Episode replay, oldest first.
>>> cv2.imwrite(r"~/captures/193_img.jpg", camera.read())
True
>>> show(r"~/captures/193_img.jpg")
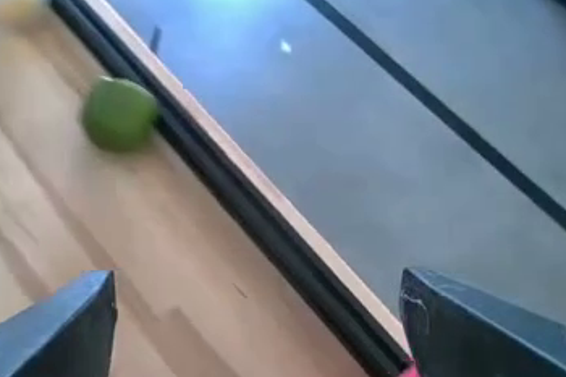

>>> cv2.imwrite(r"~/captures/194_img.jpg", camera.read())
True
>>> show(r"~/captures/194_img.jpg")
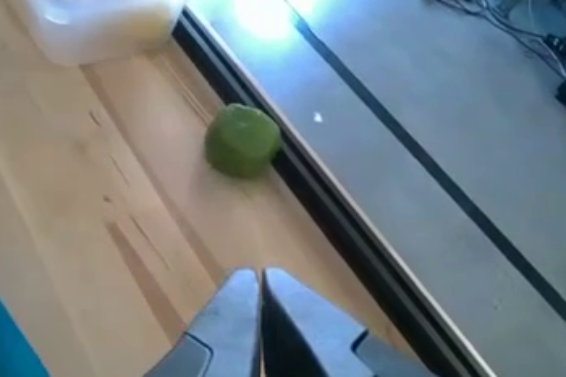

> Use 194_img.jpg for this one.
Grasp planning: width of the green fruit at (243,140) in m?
0.051 m
